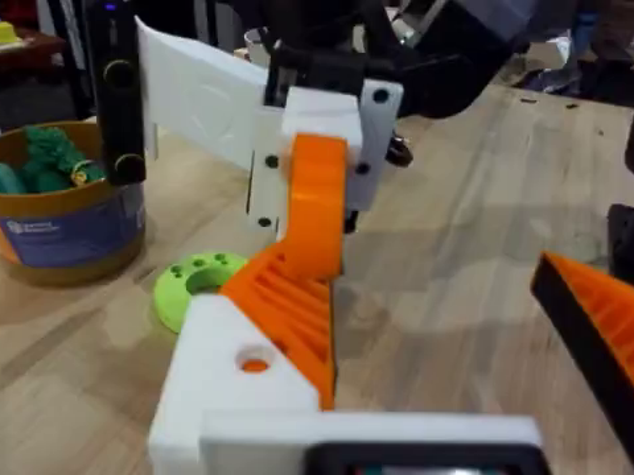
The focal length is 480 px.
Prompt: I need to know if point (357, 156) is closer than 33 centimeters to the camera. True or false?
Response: True.

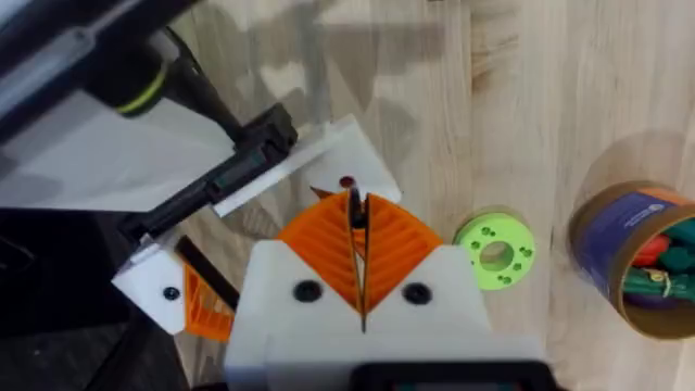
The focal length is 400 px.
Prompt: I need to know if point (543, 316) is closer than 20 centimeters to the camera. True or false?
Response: False.

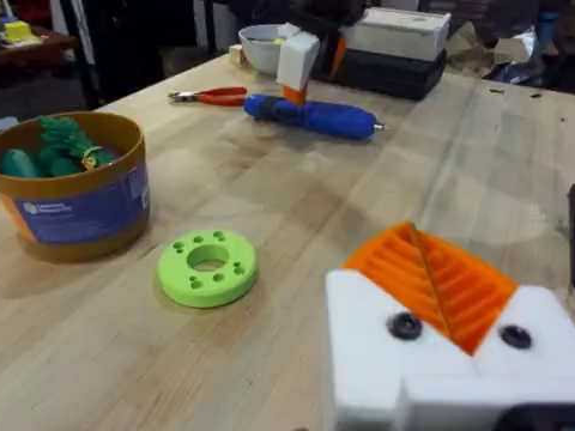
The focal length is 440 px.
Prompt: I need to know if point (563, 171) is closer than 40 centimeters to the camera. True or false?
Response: False.

